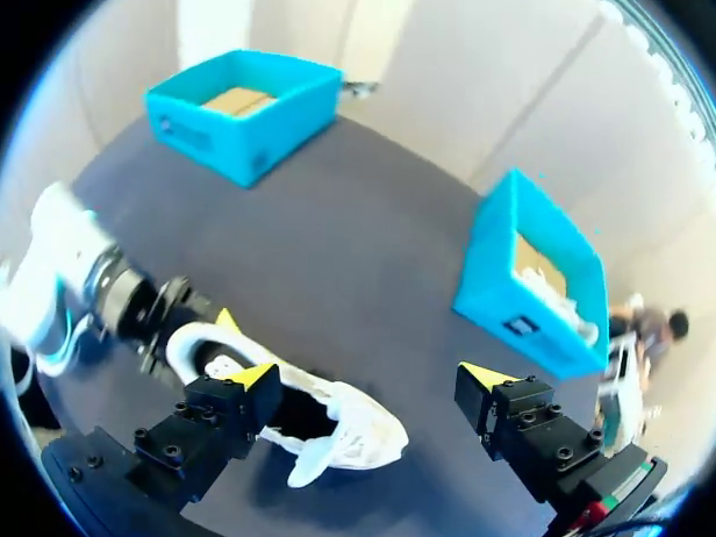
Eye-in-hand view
- How far off is the spot at x=458, y=152 from whoever took this picture? Use inches. Round it. Say it as you would aloud.
- fifty-four inches
- How far off is the spot at x=291, y=255 from whoever took this picture? Use inches. Round it. Say it as you would aloud.
- fourteen inches
- How far off is the spot at x=251, y=206 from whoever took this picture? Use inches. Round it. Say it as you would aloud.
- fifteen inches
